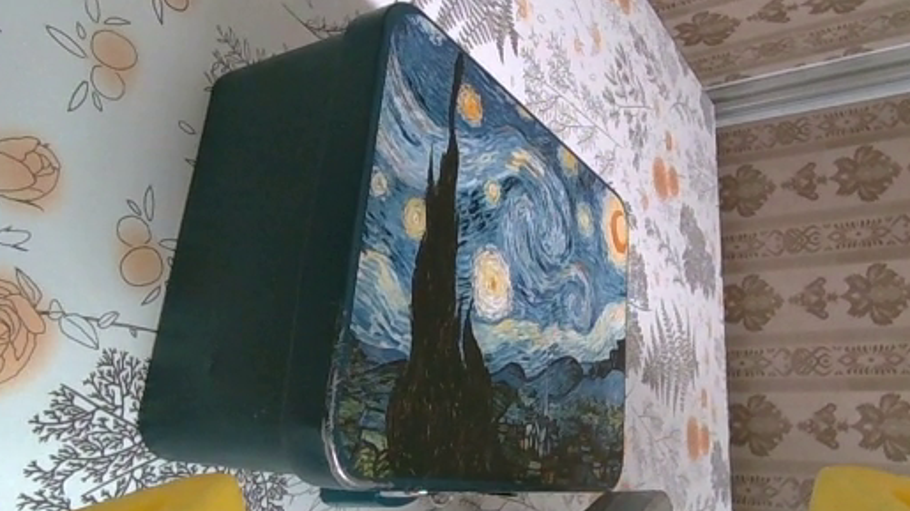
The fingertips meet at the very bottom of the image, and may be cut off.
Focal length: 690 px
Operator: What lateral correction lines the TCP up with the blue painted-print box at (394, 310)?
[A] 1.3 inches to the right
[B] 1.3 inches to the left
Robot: [B] 1.3 inches to the left
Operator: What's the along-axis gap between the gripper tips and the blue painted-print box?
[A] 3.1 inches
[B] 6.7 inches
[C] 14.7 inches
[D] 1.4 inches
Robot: [A] 3.1 inches
